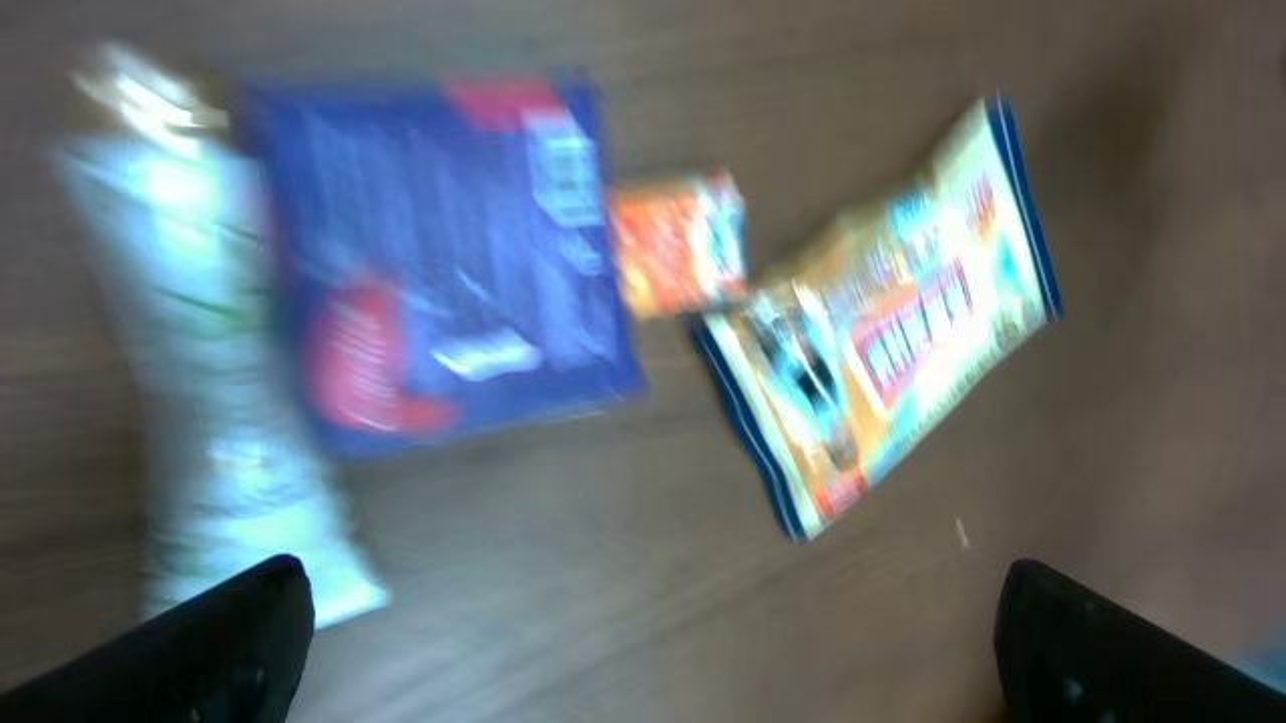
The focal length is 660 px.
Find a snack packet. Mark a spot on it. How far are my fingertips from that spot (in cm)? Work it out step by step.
Where the fingertips would meet: pixel (638, 594), depth ≈ 9.5 cm
Snack packet: pixel (869, 332), depth ≈ 33.9 cm
Forward = object depth - fingertip depth = 33.9 - 9.5 = 24.4 cm
Right of the fingertips ≈ 11.8 cm
Down from the fingertips ≈ -5.0 cm
Straight-line distance = √(forward² + right² + down²) = √(24.4² + 11.8² + (-5.0)²) = 27.6 cm
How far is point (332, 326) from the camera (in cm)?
21.6
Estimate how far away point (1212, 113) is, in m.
0.472
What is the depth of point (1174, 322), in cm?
49.0
